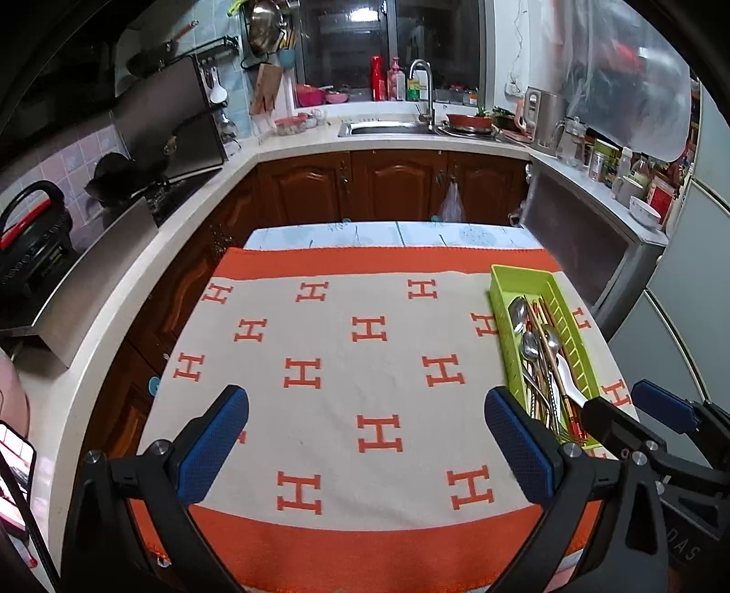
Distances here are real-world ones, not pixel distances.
The Euclidean distance from the spot at (140, 411) to the spot at (436, 271) measures 584 mm.
Straight-line distance, the spot at (185, 264) to the spot at (312, 377): 419 mm.
The distance from the camera to the spot at (140, 411) is 347 mm.
The difference in camera distance, the spot at (185, 264) minus the spot at (267, 347), is 151 mm.
The camera is separated from the spot at (436, 271) by 476 mm.
Given the spot at (312, 377) and the spot at (603, 301), the farther one from the lens is the spot at (603, 301).
The spot at (425, 297) has a depth from the camera of 431 mm.
